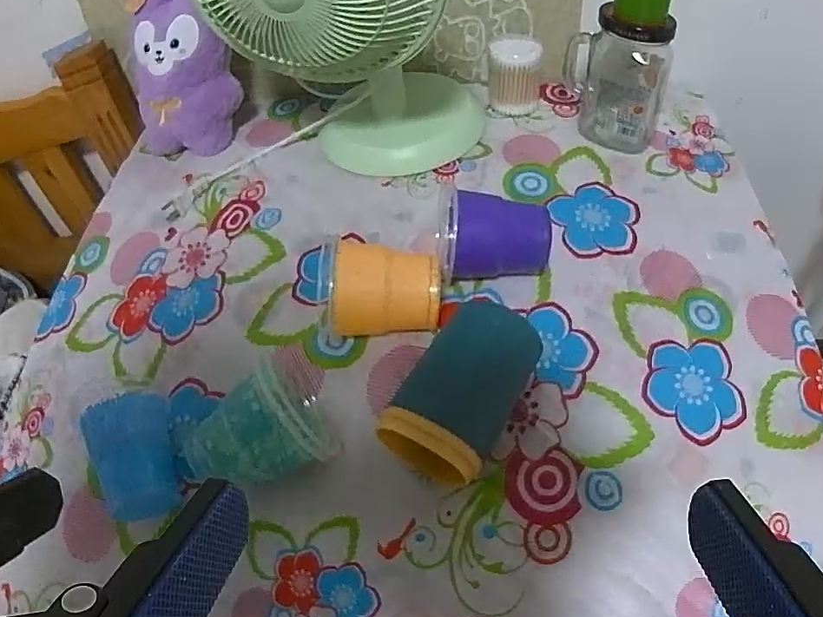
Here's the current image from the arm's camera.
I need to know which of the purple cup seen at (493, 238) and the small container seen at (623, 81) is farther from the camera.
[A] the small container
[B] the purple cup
[A] the small container
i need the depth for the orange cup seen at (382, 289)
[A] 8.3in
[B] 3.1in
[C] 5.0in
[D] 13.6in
[D] 13.6in
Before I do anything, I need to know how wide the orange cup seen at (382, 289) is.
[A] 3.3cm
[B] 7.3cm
[B] 7.3cm
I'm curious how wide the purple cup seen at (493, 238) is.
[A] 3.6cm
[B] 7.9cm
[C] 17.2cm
[B] 7.9cm
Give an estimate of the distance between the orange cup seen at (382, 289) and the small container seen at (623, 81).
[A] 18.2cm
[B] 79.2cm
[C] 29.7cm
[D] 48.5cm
[C] 29.7cm
